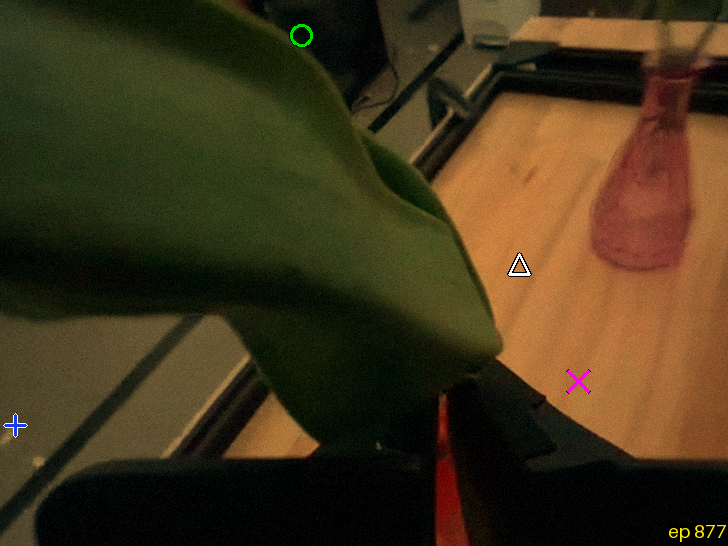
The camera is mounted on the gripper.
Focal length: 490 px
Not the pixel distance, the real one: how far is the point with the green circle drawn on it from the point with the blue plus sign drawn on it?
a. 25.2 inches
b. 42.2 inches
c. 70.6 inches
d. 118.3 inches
c.
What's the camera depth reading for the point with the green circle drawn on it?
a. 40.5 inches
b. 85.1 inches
b.
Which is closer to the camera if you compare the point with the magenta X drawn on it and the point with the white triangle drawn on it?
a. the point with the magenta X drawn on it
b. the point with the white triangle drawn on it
a.
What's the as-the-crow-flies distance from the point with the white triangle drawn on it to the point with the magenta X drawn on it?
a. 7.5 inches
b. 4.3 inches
b.
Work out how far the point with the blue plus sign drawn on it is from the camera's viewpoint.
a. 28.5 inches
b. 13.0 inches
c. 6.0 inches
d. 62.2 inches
d.
